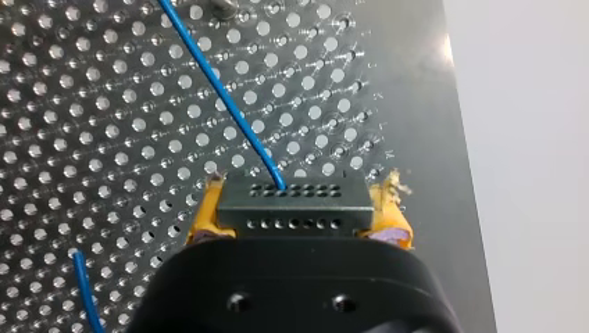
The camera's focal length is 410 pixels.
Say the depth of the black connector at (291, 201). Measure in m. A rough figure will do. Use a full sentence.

The z-distance from the camera to the black connector at (291, 201) is 0.12 m.

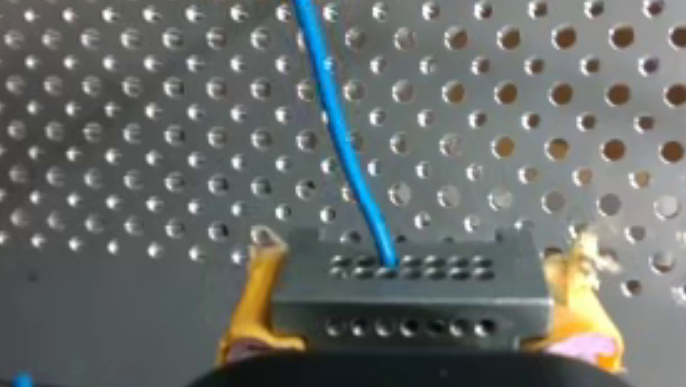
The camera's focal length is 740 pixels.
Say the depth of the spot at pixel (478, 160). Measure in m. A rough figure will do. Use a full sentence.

The z-distance from the camera to the spot at pixel (478, 160) is 0.28 m.

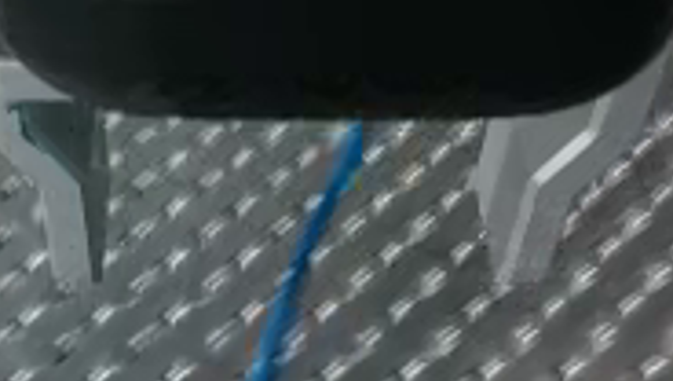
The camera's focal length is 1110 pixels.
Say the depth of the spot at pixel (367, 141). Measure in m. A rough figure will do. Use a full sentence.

The z-distance from the camera to the spot at pixel (367, 141) is 0.35 m.

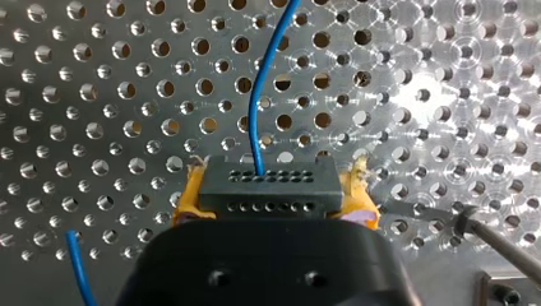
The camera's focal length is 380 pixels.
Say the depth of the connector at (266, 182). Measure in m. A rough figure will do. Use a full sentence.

The z-distance from the camera to the connector at (266, 182) is 0.12 m.

